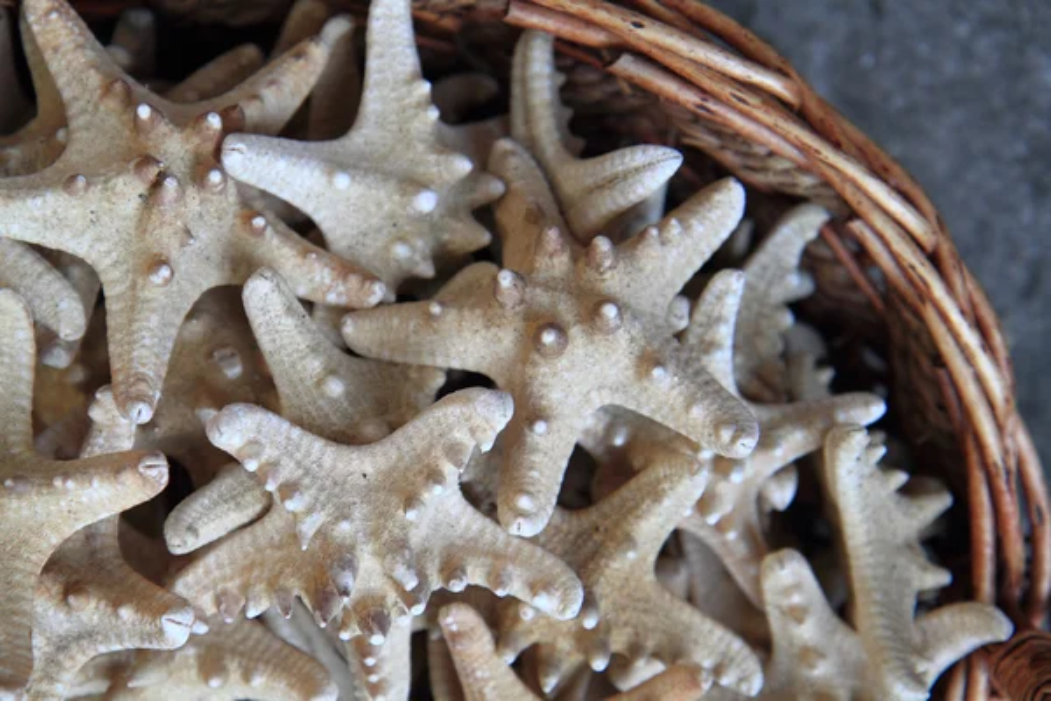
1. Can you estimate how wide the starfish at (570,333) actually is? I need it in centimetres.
approximately 7.3cm
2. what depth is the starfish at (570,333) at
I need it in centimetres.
approximately 31.1cm
